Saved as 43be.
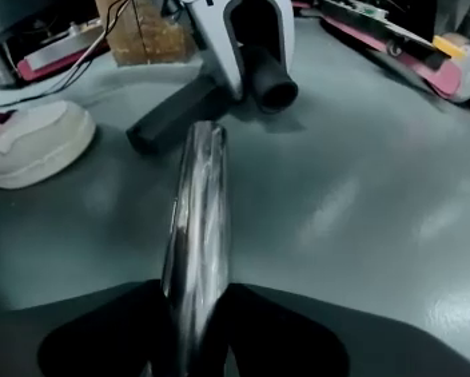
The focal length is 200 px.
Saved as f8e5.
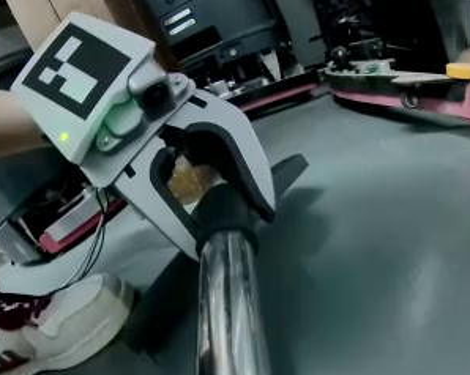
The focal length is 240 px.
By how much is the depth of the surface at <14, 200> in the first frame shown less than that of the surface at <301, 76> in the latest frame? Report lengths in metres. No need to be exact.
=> 0.69 m
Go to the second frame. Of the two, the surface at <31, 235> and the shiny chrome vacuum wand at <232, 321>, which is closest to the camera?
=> the shiny chrome vacuum wand at <232, 321>
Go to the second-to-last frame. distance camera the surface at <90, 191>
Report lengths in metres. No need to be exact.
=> 0.15 m
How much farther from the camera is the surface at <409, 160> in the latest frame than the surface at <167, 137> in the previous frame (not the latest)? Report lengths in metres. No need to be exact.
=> 0.14 m
